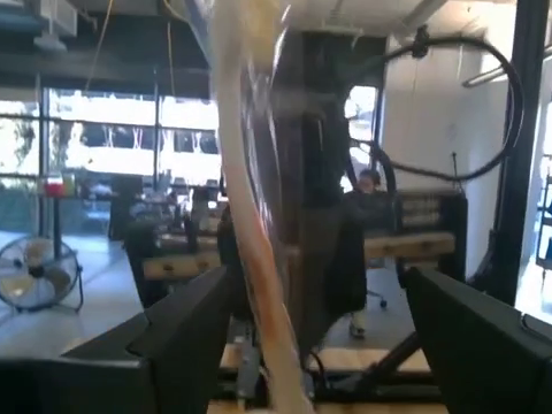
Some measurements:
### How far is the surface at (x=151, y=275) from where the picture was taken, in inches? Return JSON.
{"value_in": 8.1}

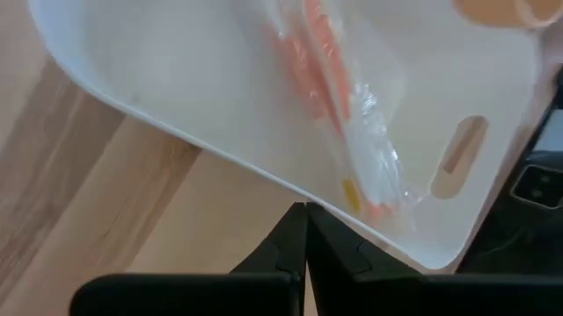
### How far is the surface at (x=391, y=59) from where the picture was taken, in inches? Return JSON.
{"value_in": 8.3}

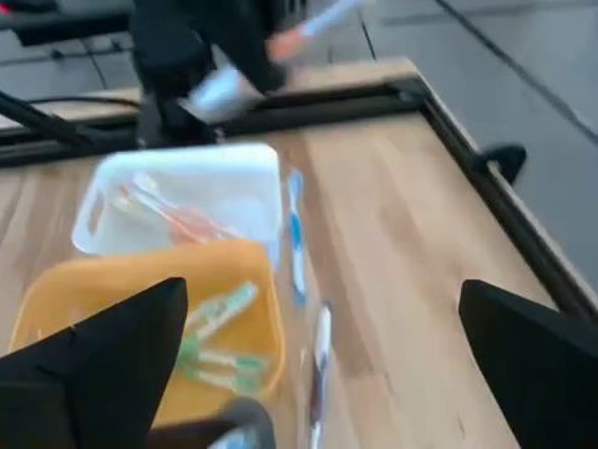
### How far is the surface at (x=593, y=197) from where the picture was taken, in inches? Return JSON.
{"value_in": 67.8}

